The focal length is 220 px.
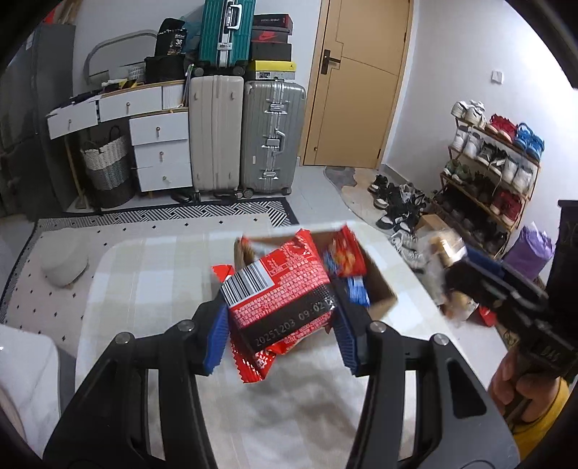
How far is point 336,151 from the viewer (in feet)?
8.100

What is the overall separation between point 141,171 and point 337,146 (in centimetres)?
206.2

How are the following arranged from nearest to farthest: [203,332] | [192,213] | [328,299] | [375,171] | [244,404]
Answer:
[203,332] < [328,299] < [244,404] < [192,213] < [375,171]

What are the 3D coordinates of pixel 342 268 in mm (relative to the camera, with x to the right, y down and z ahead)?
(110, 75, 391)

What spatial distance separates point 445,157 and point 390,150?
999 millimetres

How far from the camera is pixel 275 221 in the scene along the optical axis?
5.252 ft

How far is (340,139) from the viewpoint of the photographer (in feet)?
7.771

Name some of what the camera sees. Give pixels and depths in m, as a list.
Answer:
- box [379,285]: 0.389 m
- table [152,274]: 0.455 m
- red packet [278,299]: 0.104 m

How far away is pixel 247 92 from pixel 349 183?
4.826ft

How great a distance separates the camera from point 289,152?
1.666 m

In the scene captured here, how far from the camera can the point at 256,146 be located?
1.555m

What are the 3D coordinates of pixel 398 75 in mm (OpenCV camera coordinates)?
(1426, -1869, 1965)

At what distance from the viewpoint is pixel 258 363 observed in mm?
98

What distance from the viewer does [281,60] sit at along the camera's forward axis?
4.045 ft

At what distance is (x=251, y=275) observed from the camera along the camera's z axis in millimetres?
111

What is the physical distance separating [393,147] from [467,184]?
1.474 metres

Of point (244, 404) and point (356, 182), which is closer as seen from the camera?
point (244, 404)
